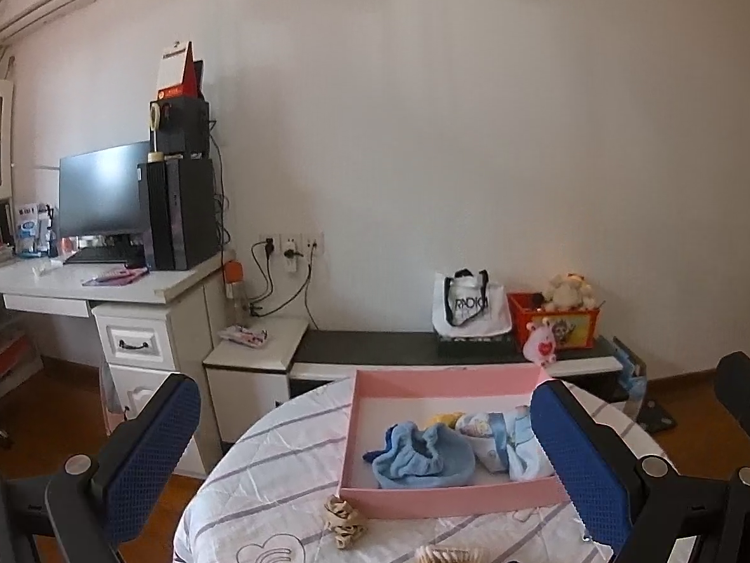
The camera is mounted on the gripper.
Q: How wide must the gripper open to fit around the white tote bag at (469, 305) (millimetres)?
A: Around 290 millimetres
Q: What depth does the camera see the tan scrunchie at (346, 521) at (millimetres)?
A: Around 342 millimetres
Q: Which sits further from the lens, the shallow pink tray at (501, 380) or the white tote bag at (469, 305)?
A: The white tote bag
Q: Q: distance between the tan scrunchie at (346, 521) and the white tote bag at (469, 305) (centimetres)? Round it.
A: Around 123 centimetres
